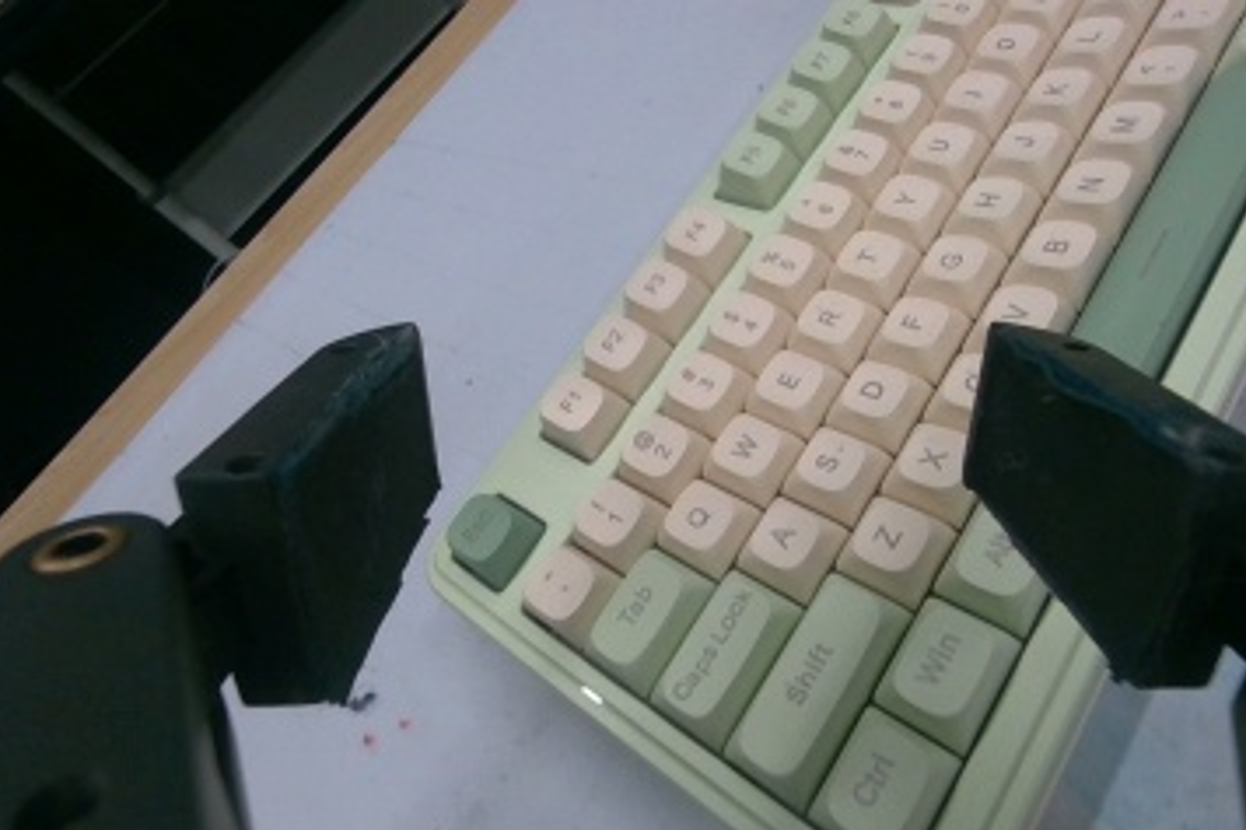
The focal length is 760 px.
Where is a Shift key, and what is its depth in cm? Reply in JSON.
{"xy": [799, 723], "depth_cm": 13.6}
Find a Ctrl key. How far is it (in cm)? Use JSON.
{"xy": [887, 789], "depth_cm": 12.6}
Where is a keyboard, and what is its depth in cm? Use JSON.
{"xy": [1051, 166], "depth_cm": 17.8}
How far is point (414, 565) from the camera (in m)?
0.235
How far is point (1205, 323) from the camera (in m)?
0.151
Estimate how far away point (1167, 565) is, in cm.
7.4
